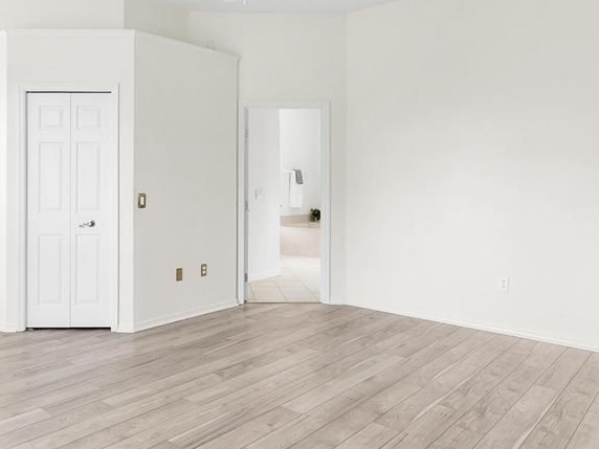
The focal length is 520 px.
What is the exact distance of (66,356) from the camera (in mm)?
3816

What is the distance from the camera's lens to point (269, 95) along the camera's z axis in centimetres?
550

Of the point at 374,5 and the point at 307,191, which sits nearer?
the point at 374,5

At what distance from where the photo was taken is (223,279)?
5.40m

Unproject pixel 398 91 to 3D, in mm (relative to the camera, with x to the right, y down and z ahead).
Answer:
(965, -1350, 5358)

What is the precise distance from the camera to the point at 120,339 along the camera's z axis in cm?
428

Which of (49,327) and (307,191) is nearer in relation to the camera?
(49,327)

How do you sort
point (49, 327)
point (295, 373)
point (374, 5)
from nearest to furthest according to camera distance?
1. point (295, 373)
2. point (49, 327)
3. point (374, 5)

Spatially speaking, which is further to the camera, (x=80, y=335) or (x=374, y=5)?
(x=374, y=5)

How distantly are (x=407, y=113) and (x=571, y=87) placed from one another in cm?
137

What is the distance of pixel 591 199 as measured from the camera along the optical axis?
178 inches

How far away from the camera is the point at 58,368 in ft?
11.7

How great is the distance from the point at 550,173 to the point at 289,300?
2798mm

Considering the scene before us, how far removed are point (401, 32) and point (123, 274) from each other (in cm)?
359

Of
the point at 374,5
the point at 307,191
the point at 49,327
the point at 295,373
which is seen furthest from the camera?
the point at 307,191

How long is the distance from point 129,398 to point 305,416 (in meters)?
1.07

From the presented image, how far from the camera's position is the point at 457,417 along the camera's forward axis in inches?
127

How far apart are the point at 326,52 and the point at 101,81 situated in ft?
8.08

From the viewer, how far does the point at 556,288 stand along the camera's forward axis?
4711 millimetres

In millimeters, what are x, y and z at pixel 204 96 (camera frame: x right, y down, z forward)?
(-956, -1284, 5048)

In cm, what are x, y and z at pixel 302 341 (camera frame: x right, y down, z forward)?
(-1, 96, 446)

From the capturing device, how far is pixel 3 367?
351 centimetres

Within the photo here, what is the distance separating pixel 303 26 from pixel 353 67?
695mm
